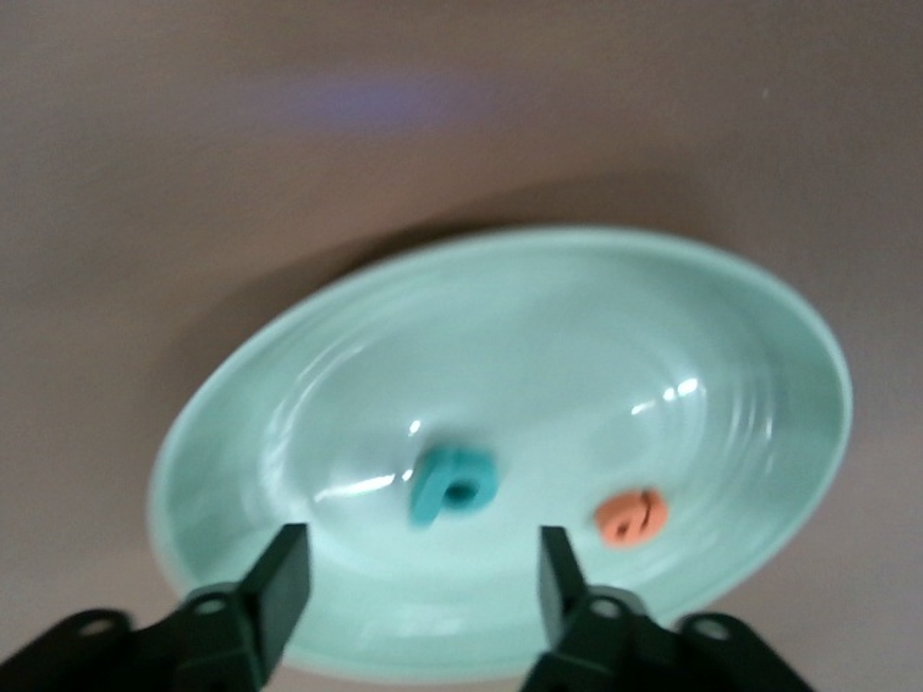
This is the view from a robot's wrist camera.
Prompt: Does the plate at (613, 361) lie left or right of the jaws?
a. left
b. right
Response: b.

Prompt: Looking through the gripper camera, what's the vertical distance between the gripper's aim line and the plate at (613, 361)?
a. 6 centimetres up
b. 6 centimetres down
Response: a.

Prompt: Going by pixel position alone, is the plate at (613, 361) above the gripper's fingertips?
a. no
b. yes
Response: b.

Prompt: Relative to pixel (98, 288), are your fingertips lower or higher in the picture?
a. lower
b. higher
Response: a.

